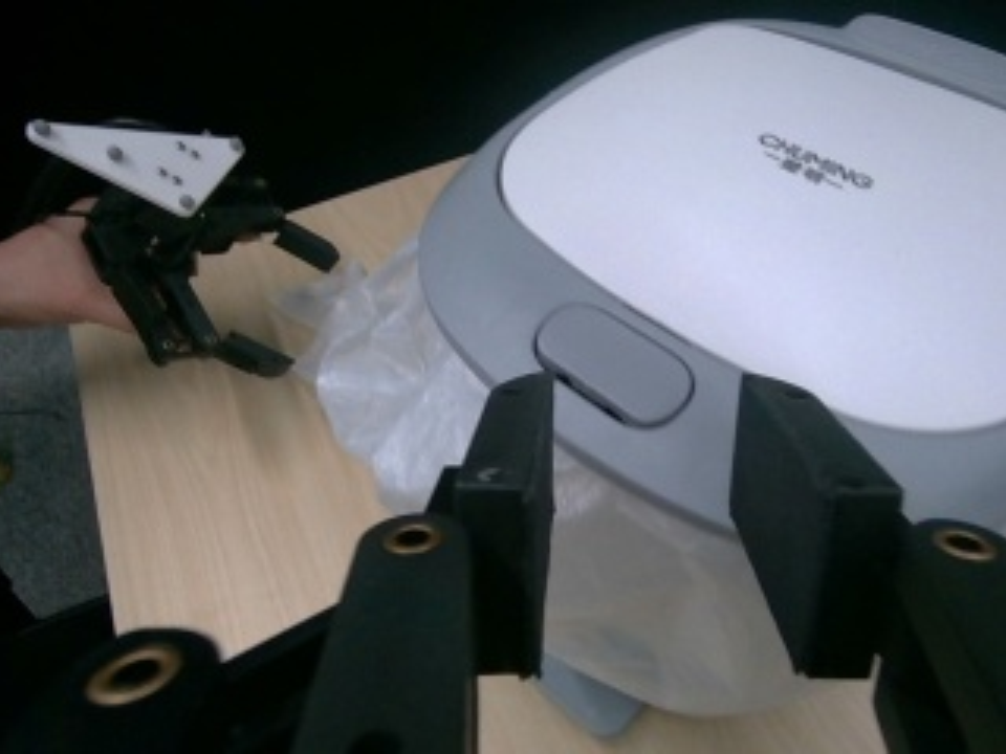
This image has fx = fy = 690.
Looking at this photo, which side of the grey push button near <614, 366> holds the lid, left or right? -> right
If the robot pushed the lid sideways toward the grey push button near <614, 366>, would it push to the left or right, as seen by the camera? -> left
